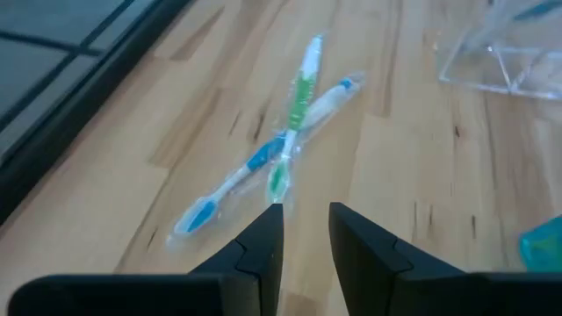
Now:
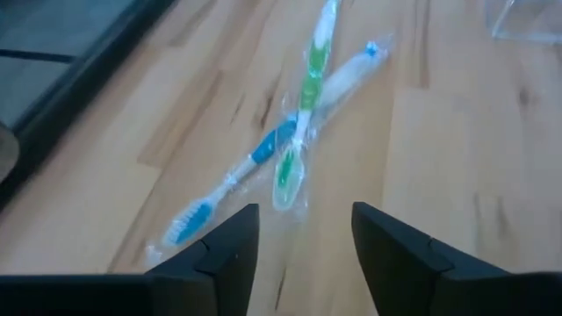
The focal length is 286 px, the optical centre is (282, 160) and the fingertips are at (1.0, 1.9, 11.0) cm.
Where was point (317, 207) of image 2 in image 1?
[299, 208]
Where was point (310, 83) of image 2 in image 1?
[297, 108]
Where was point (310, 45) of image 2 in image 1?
[298, 76]
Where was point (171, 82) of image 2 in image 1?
[176, 94]
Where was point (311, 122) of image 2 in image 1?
[296, 140]
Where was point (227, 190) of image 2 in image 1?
[227, 191]
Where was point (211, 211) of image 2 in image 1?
[214, 207]
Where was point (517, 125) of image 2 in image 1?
[450, 151]
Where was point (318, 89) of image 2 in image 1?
[303, 114]
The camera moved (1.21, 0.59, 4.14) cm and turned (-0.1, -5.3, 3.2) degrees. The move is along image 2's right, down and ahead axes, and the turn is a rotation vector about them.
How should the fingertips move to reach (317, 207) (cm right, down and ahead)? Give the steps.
In image 1: (299, 208)
Lens distortion: small
Without the rotation = (299, 208) rotated by (0.1, 5.3, -3.2) degrees = (328, 206)
Disparity in x = 328 − 317 = 11 px
Pixels from centre = 328 − 282 = 46 px
Depth = (focal length × move right − pixels from centre × move ahead) / disparity = (286 × 1.21 − 46 × 4.14) / 11 = (346.06 − 190.44) / 11 = 155.62 / 11 = 14.1 cm
Right of the camera = (x − centre x) × depth / focal length = (317 − 282) × 14.1 / 286 = 1.7 cm
Down from the camera = (y − centre y) × depth / focal length = (207 − 160) × 14.1 / 286 = 2.3 cm
From the fingertips = (right, down, depth) − fingertips = (1.7, 2.3, 14.1) − (1.0, 1.9, 11.0) = (0.7, 0.4, 3.1) cm
Between the fingers? no
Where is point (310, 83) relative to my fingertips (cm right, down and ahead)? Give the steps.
In image 1: (297, 108)
Lens distortion: small
Without the rotation = (297, 108) rotated by (0.1, 5.3, -3.2) degrees = (321, 106)
Disparity in y = 106 − 83 = 23 px
Pixels from centre = 106 − 160 = -54 px
Depth = (focal length × move down − pixels from centre × move ahead) / disparity = (286 × 0.59 − (-54) × 4.14) / 23 = (168.74 − (-223.56)) / 23 = 392.3 / 23 = 17.1 cm
Right of the camera = (x − centre x) × depth / focal length = (310 − 282) × 17.1 / 286 = 1.7 cm
Down from the camera = (y − centre y) × depth / focal length = (83 − 160) × 17.1 / 286 = -4.6 cm
From the fingertips = (right, down, depth) − fingertips = (1.7, -4.6, 17.1) − (1.0, 1.9, 11.0) = (0.7, -6.5, 6.1) cm
Between the fingers? no
